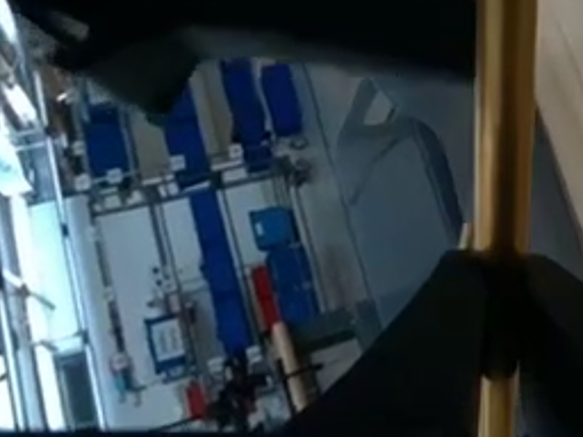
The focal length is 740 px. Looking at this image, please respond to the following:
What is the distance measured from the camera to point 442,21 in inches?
4.66

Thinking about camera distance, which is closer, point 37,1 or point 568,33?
point 37,1

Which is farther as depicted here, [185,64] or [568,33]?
[568,33]

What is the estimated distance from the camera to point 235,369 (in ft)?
14.228

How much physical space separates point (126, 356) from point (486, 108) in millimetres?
4647

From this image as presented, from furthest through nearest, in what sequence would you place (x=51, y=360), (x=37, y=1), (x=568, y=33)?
(x=51, y=360)
(x=568, y=33)
(x=37, y=1)

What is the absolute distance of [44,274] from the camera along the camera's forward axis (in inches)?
186.18

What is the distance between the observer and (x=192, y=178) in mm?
4727

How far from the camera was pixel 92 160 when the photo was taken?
4.801 metres

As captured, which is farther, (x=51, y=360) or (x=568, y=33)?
(x=51, y=360)

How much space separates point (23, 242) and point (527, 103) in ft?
16.189

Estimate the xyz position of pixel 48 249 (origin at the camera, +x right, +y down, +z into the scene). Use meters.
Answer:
(-1.390, 0.169, 4.764)

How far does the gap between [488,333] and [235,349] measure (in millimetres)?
4384

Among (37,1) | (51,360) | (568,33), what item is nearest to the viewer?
(37,1)

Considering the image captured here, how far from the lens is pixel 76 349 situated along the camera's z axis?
462.6 centimetres

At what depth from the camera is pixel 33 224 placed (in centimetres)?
480.0

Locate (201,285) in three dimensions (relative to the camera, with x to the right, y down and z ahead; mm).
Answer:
(-499, 390, 4611)

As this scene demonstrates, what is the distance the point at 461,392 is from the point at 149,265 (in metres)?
4.695

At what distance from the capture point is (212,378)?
4416 millimetres

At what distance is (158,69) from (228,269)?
14.472 feet

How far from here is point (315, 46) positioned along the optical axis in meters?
0.126

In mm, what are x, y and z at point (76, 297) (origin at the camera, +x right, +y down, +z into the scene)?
(-1214, 447, 4695)

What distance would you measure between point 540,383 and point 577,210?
11.22 inches
